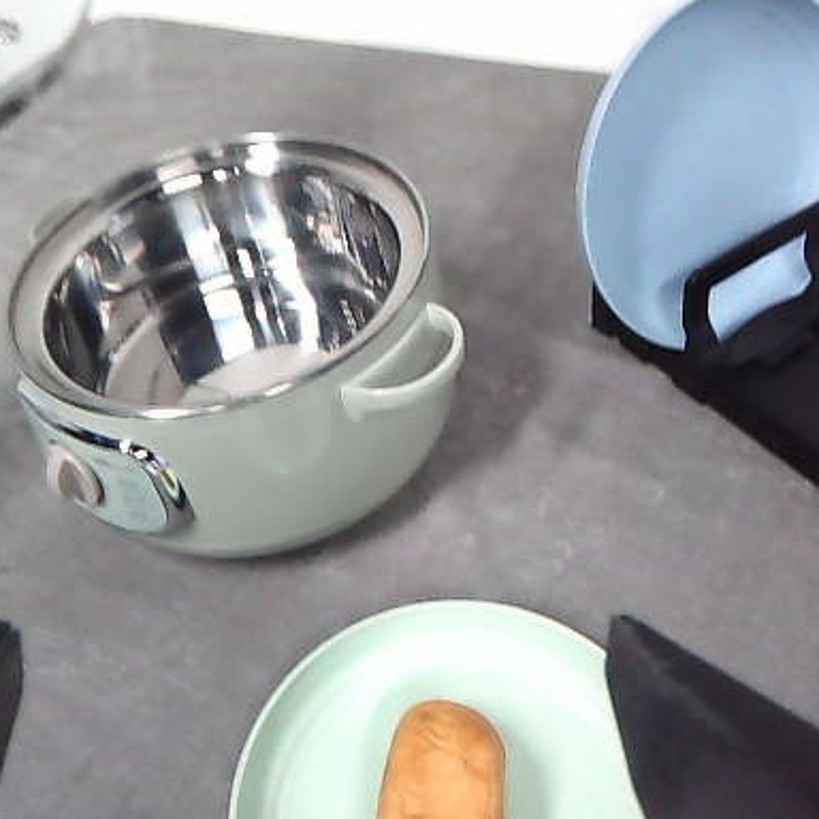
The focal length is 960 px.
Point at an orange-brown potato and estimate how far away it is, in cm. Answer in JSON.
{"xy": [438, 811], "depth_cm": 38.6}
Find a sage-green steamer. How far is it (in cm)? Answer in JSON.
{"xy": [254, 434], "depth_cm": 46.2}
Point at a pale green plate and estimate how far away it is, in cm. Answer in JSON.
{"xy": [308, 796], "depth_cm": 44.7}
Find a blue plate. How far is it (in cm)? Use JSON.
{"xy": [726, 122], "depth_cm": 55.7}
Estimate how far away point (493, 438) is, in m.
0.583
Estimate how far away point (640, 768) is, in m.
0.115
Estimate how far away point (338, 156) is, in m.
0.568
